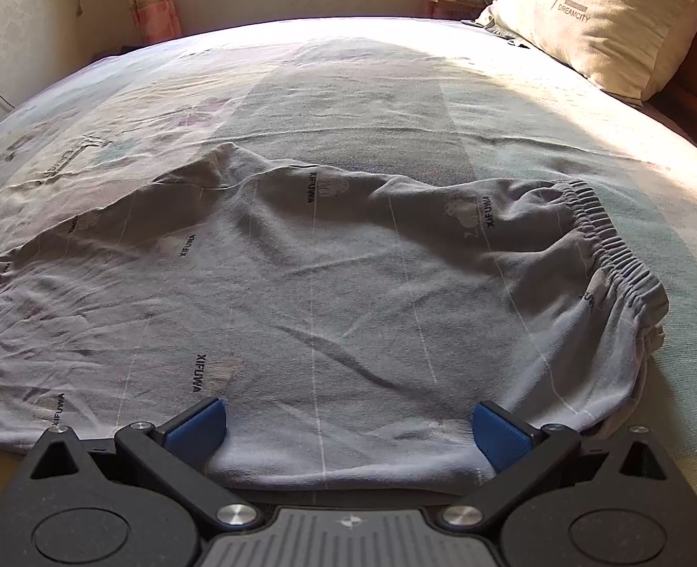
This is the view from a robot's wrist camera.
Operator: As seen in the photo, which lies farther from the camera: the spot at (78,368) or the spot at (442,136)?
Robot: The spot at (442,136).
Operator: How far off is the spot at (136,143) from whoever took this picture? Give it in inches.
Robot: 14.7 in.
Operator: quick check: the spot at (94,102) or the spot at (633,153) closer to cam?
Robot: The spot at (633,153).
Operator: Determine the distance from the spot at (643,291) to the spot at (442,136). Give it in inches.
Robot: 9.2 in.
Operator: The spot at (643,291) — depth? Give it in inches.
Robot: 5.4 in.
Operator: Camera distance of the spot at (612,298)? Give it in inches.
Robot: 5.9 in.
